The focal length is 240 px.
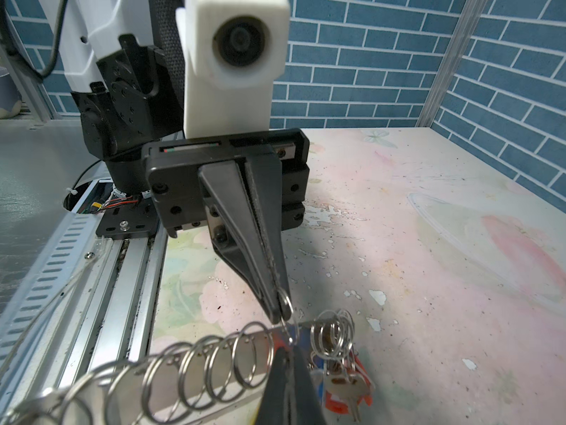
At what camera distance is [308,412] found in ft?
0.20

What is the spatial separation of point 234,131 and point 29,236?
0.34m

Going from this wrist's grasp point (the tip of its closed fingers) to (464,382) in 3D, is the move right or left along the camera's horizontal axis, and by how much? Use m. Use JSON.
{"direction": "right", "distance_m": 0.171}

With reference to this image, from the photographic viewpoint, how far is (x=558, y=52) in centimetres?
47.8

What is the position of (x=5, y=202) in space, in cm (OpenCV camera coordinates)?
(-39.4, -1.3, 34.7)

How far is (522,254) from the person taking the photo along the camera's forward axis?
35.5 cm

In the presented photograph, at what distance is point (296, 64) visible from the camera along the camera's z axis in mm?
613

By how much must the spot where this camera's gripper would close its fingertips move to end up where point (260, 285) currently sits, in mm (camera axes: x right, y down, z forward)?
(-9, -25, 8)

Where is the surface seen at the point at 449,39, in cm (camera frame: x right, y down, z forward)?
(45.0, -43.8, 65.8)

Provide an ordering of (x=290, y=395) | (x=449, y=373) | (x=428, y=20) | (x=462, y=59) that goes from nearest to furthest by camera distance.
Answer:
(x=290, y=395) < (x=449, y=373) < (x=428, y=20) < (x=462, y=59)

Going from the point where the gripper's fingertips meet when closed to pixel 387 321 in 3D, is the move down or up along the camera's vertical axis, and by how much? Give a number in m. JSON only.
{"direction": "down", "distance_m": 0.058}

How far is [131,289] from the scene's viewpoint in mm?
264

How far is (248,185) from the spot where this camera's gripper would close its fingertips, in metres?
0.07

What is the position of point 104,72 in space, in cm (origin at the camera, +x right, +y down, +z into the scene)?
(-14.5, -10.6, 20.2)

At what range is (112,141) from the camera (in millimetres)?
290

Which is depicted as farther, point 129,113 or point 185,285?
point 185,285

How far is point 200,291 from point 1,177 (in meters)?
0.40

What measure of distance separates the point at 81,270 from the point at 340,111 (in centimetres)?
68.0

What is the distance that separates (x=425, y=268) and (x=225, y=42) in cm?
34.2

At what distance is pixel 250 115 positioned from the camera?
0.431ft

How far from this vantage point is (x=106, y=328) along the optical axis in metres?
0.23

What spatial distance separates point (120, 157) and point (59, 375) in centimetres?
22.8

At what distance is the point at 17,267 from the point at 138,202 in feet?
0.45

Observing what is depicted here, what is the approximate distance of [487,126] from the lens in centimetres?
61.0

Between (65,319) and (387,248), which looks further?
(387,248)

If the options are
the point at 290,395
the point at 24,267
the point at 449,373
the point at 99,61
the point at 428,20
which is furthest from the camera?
the point at 428,20

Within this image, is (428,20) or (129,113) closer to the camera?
(129,113)
